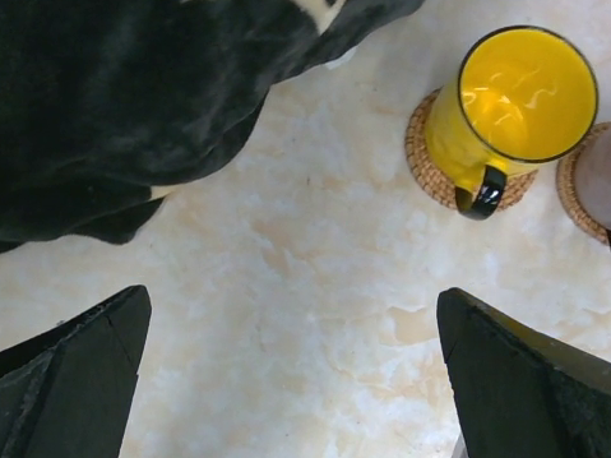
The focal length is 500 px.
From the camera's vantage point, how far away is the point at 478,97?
1.279ft

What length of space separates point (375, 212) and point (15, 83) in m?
0.27

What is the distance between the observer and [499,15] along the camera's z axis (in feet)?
1.36

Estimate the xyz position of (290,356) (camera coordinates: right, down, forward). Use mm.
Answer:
(-12, 95, 369)

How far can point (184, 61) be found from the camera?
0.21 m

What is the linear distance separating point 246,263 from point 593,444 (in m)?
0.32

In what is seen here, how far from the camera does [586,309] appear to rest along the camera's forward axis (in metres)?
0.39

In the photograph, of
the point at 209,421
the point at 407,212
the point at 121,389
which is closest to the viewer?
the point at 121,389

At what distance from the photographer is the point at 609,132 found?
14.22 inches

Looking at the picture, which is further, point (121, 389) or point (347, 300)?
point (347, 300)

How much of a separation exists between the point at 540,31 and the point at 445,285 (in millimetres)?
184

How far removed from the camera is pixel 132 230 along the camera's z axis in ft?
1.14

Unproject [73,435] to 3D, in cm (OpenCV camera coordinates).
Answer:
(-4.7, 4.2, 9.8)

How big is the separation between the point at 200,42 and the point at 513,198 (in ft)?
0.91

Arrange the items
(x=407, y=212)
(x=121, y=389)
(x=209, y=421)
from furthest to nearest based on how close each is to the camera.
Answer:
(x=407, y=212)
(x=209, y=421)
(x=121, y=389)

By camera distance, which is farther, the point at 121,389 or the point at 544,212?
the point at 544,212

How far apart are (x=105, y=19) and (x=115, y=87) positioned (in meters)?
0.03

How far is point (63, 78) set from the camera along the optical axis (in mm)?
188

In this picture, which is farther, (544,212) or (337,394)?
(544,212)

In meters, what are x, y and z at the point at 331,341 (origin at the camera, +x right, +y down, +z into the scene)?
(0.019, 0.084, 0.372)

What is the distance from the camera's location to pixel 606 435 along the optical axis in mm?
70

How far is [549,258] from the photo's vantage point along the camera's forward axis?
0.39 meters

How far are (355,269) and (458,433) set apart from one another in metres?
0.14
